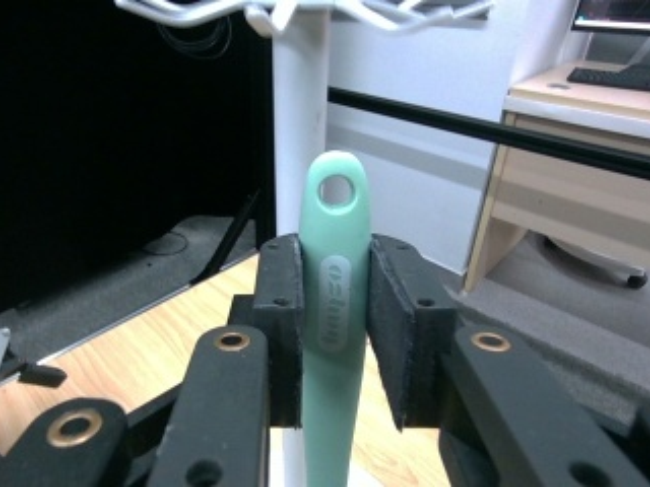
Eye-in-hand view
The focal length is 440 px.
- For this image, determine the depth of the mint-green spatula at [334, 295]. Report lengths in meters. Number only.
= 0.11
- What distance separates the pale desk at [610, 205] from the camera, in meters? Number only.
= 1.28
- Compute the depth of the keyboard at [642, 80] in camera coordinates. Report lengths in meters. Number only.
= 1.35
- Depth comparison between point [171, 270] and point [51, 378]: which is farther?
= point [171, 270]
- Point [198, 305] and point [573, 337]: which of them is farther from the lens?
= point [573, 337]
